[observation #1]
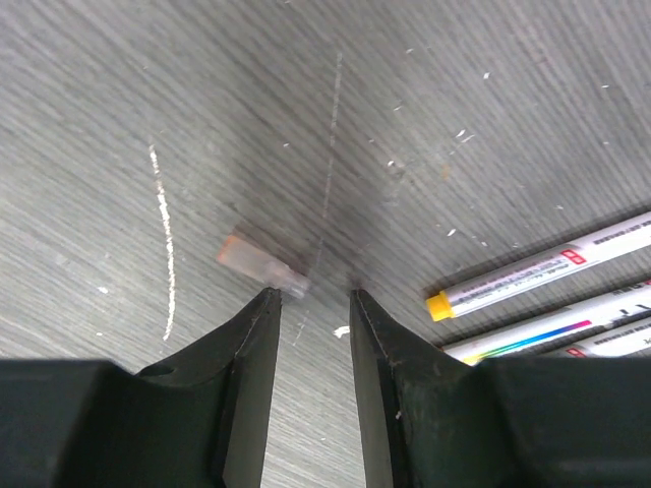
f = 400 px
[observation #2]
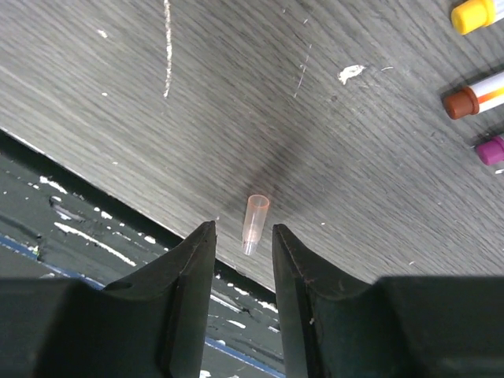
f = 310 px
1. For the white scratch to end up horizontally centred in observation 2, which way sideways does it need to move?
left
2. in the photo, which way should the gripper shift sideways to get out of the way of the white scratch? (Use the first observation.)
right
